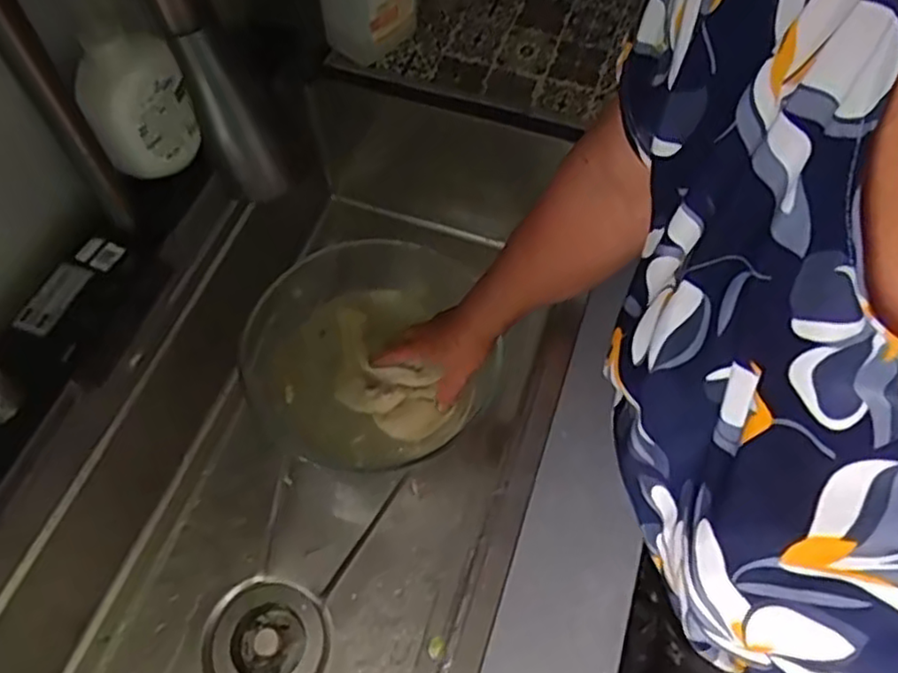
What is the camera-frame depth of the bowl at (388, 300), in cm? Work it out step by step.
Edge pixels: (239, 354), (500, 354)
Actual size parallel to the image plane ≈ 28.5 cm
Apparent size = 500 - 239 = 261 px
Focal length ≈ 670 px
Distance = focal length × actual size / apparent size = 670 × 28.5 / 261 = 73.2 cm
